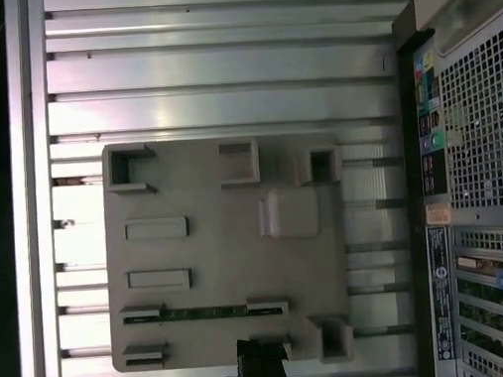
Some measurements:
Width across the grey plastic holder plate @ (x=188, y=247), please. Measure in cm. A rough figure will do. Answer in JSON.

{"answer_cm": 22}

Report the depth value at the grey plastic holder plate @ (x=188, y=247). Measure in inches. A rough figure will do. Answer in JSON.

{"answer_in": 14}

